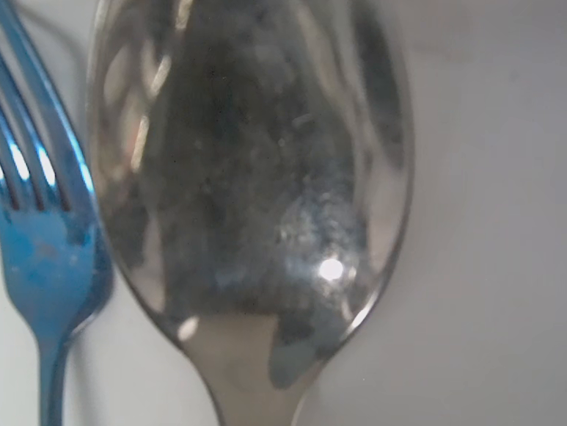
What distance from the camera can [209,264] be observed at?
73mm

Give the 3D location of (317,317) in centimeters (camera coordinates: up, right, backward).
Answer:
(-1.5, 0.5, -7.3)

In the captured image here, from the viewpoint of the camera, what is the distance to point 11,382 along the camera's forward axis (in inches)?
3.84

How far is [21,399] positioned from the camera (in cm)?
9.8

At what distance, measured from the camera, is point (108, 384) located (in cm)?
9.2

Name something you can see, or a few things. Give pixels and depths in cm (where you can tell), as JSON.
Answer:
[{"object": "blue fork", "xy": [50, 255], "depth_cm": 8.6}, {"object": "slim-necked silver spoon", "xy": [249, 125]}]

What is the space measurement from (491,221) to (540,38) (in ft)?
0.073

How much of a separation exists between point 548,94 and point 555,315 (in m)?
0.028

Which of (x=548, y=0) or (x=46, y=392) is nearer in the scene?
(x=548, y=0)

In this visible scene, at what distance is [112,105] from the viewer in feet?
0.235

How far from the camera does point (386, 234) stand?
7.0 centimetres

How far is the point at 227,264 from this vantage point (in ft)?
0.237

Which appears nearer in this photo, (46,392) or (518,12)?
(518,12)

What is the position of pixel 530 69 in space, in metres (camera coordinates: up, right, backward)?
(0.017, 0.031, -0.065)

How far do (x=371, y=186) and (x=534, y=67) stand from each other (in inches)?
0.95

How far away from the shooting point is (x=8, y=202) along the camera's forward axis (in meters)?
0.086
